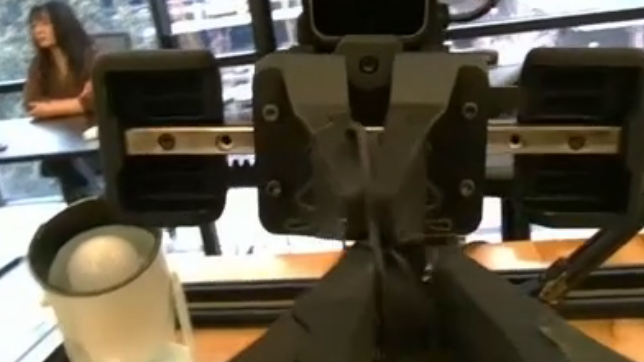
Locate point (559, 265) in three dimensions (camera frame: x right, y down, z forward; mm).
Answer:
(239, 85, 522)

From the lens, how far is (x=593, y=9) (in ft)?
10.059

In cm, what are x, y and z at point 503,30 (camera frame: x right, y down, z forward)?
(109.8, -90.7, 314.2)

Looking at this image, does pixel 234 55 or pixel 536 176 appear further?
pixel 234 55

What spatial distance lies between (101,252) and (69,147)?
5.451 feet

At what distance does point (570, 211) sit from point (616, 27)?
3.458 meters

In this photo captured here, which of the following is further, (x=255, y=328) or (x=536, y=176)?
(x=255, y=328)

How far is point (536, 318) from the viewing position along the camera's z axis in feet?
0.236

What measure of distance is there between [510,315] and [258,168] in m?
0.113

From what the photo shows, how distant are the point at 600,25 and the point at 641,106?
11.227 ft

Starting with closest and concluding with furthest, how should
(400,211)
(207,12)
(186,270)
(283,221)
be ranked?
1. (400,211)
2. (283,221)
3. (186,270)
4. (207,12)

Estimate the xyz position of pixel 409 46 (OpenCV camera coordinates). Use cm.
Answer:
(3.3, -5.0, 19.6)

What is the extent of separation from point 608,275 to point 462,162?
0.487 meters

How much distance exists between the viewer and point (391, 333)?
0.322ft

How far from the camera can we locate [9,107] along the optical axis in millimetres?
3596

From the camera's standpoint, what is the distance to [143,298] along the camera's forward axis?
46.8cm

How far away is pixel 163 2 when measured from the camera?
3.294 metres

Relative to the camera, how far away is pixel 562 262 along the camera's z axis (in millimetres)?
521

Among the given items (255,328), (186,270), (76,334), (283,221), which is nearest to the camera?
(283,221)

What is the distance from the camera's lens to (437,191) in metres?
0.171

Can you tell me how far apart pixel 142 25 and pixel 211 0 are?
472 millimetres

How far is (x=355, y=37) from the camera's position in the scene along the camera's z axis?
0.196m
